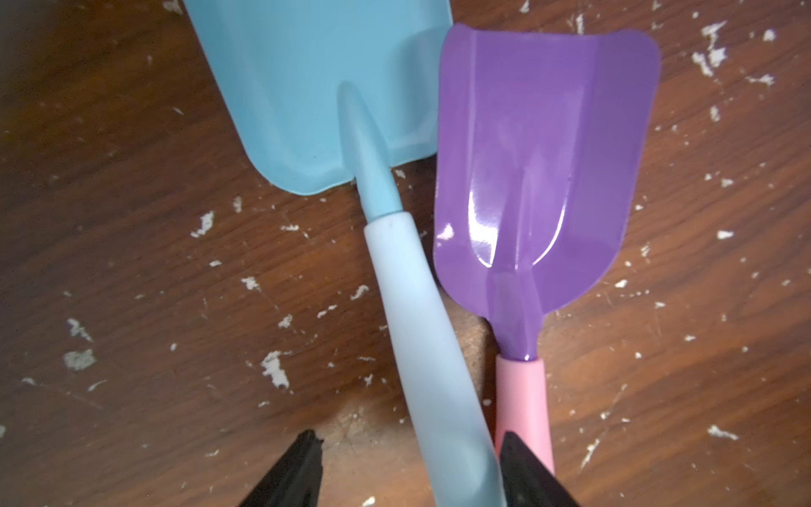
depth reading for the loose light-blue shovel at (x=325, y=88) (centimeters) ... 9.8
range to the loose purple shovel at (x=540, y=154) from gripper tips (centimeters) ... 10.1
the loose light-blue shovel at (x=325, y=88) lateral displacement (centimeters; positive means right) ... -2.8
EE-frame vertical error the loose light-blue shovel at (x=325, y=88) (centimeters; positive means down) ... -9.5
